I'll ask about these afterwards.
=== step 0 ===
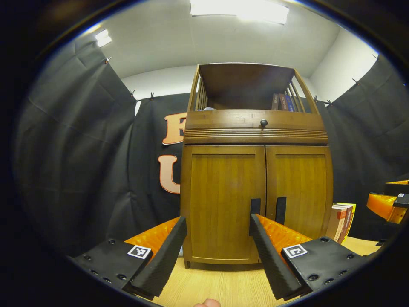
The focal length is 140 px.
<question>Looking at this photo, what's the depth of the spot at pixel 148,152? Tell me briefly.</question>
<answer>Around 106.8 cm.</answer>
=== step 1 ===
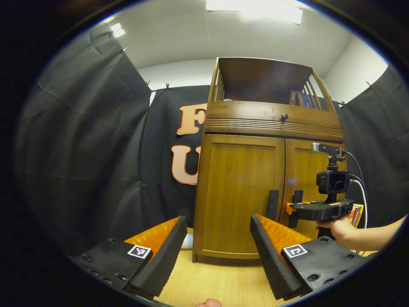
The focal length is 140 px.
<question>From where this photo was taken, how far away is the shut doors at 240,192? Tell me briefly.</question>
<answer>Estimated at 40.3 cm.</answer>
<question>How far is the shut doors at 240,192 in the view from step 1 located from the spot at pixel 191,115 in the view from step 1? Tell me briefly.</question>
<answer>It comes to 84.9 cm.</answer>
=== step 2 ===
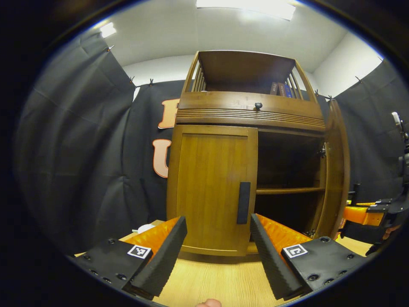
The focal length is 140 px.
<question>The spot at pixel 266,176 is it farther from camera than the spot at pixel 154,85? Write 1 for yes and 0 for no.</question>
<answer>0</answer>
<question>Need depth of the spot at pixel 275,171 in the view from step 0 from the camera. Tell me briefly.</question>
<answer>I'd say 39.4 cm.</answer>
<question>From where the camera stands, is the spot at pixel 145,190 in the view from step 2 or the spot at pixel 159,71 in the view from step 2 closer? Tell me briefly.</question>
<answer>Pretty sure it's the spot at pixel 145,190 in the view from step 2.</answer>
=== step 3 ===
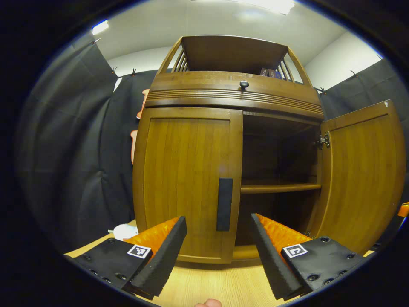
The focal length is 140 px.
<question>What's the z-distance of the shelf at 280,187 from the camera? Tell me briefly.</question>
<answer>The camera is 30.3 cm from the shelf at 280,187.</answer>
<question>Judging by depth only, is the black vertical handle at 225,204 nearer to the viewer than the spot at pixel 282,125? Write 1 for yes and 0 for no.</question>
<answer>1</answer>
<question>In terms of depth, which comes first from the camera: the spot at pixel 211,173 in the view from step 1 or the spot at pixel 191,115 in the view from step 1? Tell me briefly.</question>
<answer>The spot at pixel 211,173 in the view from step 1 is nearer the lens.</answer>
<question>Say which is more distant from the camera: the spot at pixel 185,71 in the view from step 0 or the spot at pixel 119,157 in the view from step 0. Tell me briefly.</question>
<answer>The spot at pixel 185,71 in the view from step 0 is deeper.</answer>
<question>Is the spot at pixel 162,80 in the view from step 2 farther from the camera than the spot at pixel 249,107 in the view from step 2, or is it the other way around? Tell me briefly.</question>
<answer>That's the spot at pixel 162,80 in the view from step 2.</answer>
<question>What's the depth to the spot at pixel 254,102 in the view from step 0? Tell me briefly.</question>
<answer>Depth: 85.2 cm.</answer>
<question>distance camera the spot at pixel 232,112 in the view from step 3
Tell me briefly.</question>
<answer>It's 32.8 cm away.</answer>
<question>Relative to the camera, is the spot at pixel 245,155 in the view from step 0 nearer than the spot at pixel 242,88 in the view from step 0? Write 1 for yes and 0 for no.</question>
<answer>1</answer>
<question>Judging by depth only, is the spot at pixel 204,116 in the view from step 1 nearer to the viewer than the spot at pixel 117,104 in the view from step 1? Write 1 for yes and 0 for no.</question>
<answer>0</answer>
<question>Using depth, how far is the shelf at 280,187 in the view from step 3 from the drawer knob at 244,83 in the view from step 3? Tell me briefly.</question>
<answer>33.3 cm</answer>
